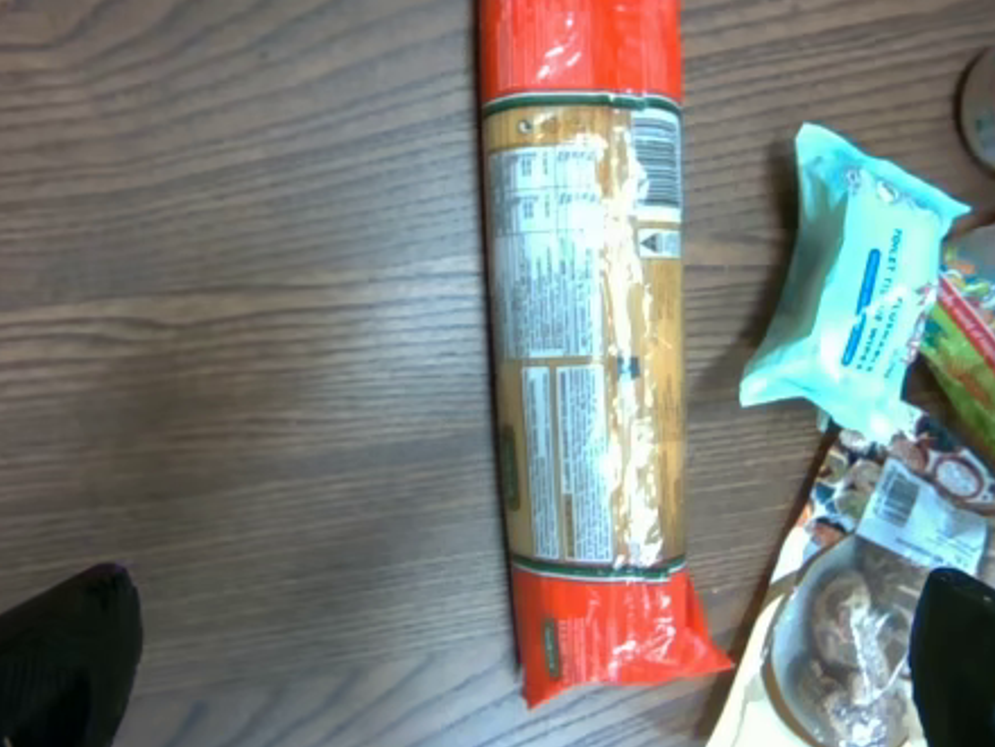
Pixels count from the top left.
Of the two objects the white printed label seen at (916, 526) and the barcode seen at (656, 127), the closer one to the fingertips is the barcode.
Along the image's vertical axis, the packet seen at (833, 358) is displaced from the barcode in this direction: down.
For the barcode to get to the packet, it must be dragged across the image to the right.
